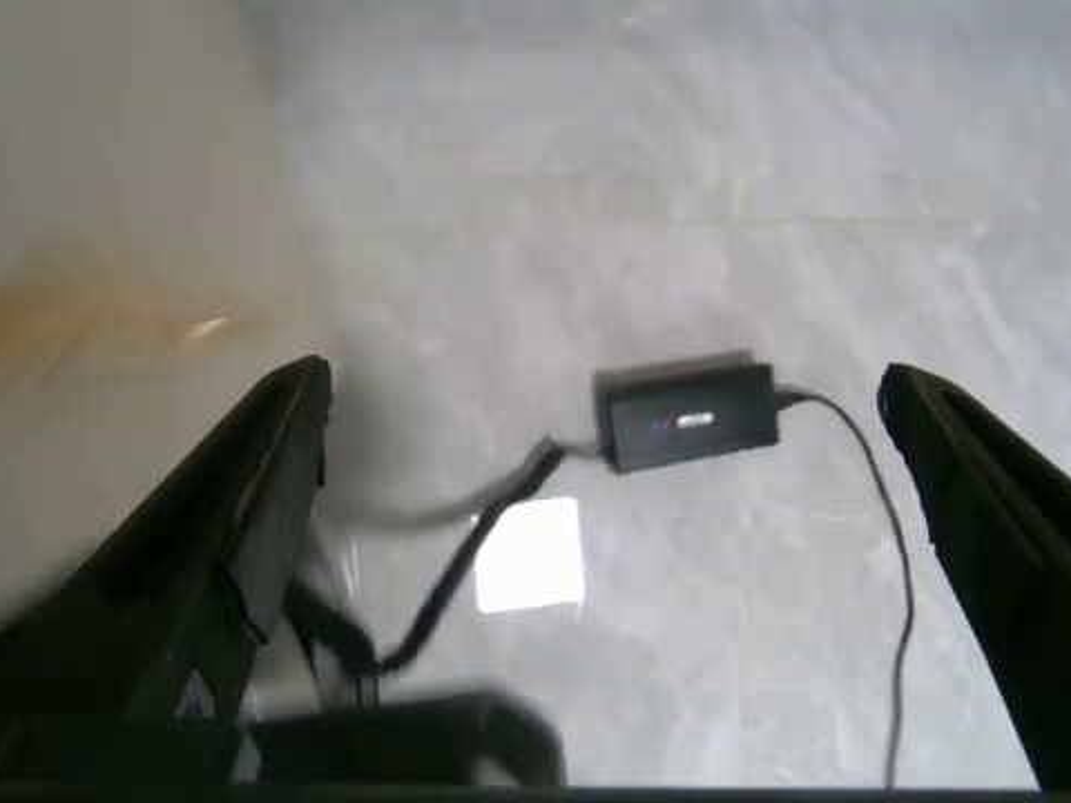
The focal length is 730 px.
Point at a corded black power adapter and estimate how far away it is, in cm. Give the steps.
Position in the image: (697, 413)
Edge pixels: (601, 429), (775, 400)
Span in the image = √((775 − 601)² + (429 − 400)²) = 176 px
Physical span ≈ 20.0 cm
Distance from the camera = focal length × physical span ÷ span in the image = 730 × 20.0 ÷ 176 = 83.0 cm
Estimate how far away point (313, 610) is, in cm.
60.7
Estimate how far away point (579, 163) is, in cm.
83.3
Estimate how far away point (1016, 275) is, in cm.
92.3
